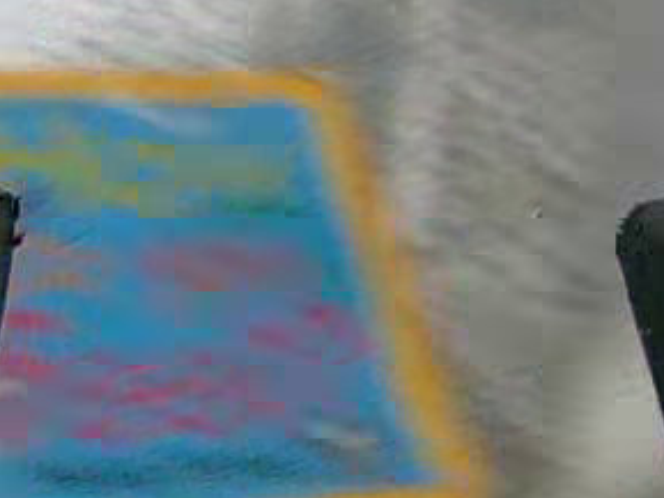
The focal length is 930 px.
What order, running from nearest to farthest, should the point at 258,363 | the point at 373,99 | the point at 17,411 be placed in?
the point at 17,411 → the point at 258,363 → the point at 373,99

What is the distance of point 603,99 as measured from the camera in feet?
1.38

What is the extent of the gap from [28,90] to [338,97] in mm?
123

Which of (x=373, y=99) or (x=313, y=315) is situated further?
(x=373, y=99)

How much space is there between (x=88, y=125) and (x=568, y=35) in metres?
0.24

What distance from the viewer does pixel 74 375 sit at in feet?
0.86

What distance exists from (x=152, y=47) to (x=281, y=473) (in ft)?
0.68

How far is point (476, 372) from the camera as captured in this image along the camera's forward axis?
0.996 ft

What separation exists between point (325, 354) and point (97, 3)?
20.9 centimetres

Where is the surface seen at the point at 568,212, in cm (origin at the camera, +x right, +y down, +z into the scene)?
(9.0, -1.5, 36.5)

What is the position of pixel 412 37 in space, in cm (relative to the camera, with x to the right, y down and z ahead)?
(3.7, -9.8, 42.8)

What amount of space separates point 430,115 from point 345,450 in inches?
6.79

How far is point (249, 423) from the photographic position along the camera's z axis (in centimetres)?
26.6

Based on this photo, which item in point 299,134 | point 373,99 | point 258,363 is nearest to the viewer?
point 258,363

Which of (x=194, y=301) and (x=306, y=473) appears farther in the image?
(x=194, y=301)

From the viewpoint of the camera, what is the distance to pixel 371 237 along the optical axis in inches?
12.87

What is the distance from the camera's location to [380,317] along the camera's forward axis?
303mm

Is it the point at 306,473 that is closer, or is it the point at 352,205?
the point at 306,473

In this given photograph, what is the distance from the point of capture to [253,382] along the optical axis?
275mm

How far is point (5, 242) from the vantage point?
10.0 centimetres

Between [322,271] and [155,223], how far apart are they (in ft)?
0.19

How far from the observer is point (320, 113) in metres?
0.37

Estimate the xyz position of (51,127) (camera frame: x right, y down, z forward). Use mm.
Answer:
(-103, -45, 333)
